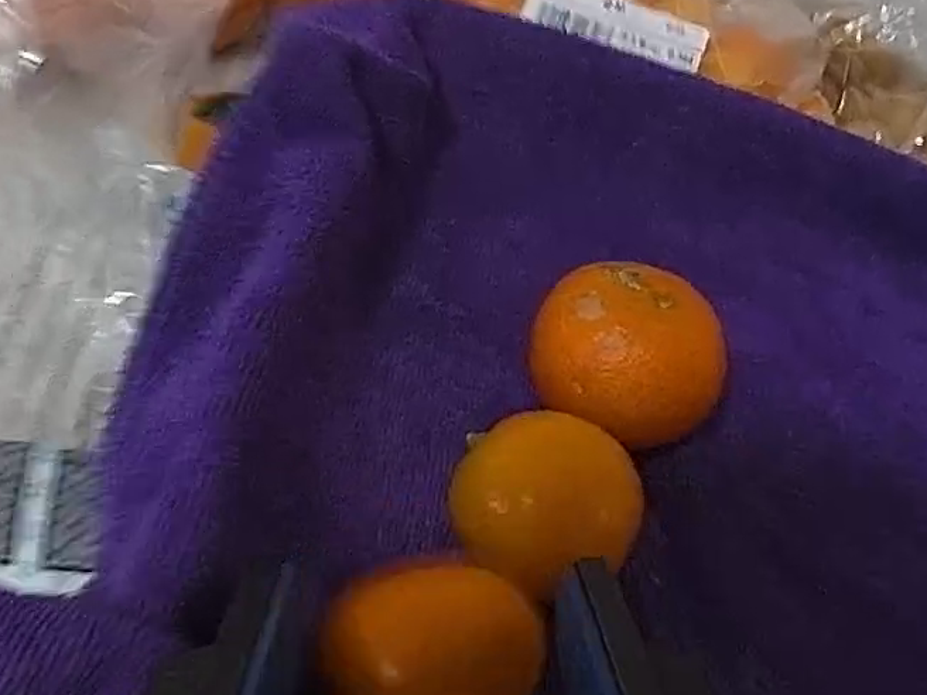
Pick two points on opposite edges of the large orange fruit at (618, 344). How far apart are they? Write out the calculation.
True size ≈ 4.1 cm
Opposite edges: (540, 305), (720, 395)
Size in pixels = √((720 − 540)² + (395 − 305)²) = 201 px
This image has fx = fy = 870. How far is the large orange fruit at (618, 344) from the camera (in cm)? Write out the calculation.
Depth = focal length × true size / size in pixels = 870 × 4.1 / 201 = 17.7 cm
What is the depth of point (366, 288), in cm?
17.9
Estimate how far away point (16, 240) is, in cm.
17.7
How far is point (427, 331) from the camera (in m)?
0.188
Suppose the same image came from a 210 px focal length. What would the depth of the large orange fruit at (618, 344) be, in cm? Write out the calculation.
Depth = focal length × true size / size in pixels = 210 × 4.1 / 201 = 4.3 cm
